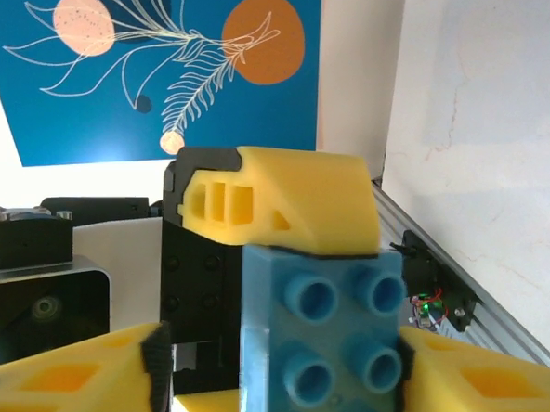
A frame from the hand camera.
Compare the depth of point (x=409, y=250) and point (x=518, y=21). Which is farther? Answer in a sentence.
That's point (x=409, y=250).

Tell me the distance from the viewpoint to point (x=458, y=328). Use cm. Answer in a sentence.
Point (x=458, y=328) sits about 52.5 cm away.

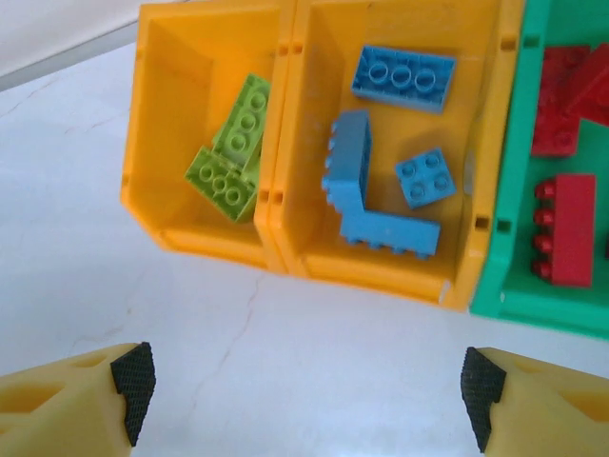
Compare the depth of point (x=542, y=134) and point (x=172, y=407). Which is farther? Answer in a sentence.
That's point (x=172, y=407).

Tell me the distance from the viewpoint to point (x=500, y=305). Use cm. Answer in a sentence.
Point (x=500, y=305) sits about 21.3 cm away.

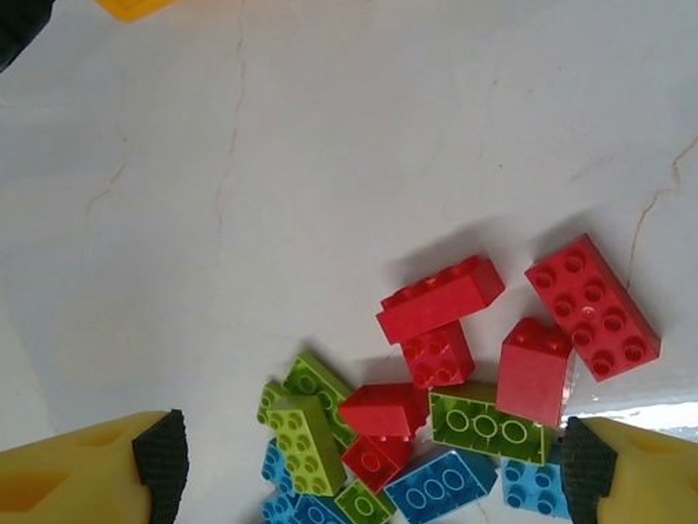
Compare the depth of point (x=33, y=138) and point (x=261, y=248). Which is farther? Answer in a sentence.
That's point (x=33, y=138).

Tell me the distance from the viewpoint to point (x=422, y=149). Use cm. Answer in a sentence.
Point (x=422, y=149) sits about 29.8 cm away.

